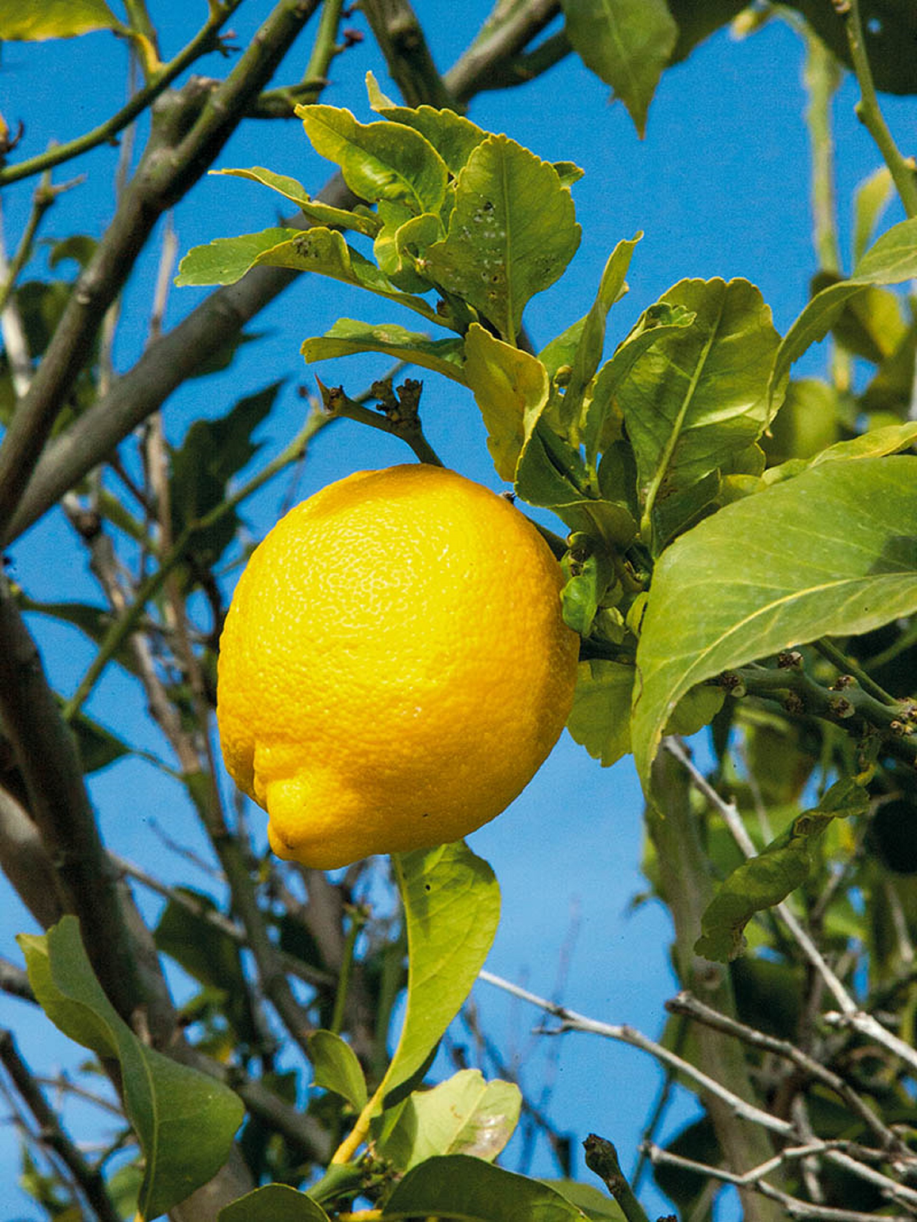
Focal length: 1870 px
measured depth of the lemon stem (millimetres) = 386
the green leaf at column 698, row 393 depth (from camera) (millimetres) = 368
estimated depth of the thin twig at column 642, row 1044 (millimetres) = 522
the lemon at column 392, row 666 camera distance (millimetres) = 361
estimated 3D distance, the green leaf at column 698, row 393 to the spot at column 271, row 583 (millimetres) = 93
